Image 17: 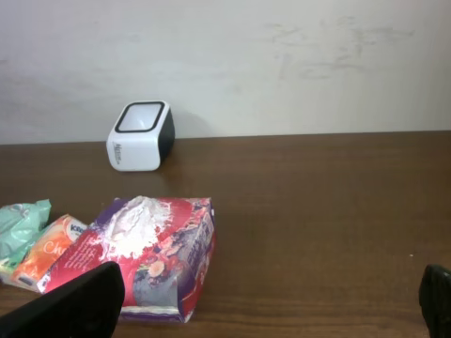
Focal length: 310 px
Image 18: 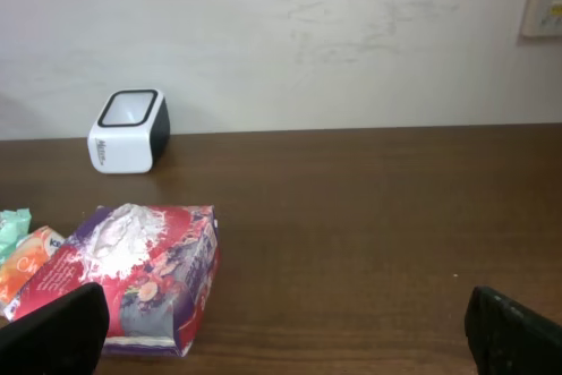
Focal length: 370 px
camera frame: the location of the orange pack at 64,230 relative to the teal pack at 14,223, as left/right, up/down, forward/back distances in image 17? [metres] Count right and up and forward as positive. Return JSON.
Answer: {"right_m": 0.080, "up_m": -0.001, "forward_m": -0.033}
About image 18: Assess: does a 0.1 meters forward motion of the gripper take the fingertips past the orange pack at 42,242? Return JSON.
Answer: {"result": false}
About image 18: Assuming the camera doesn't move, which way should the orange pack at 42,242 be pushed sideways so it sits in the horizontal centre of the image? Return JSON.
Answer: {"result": "right"}
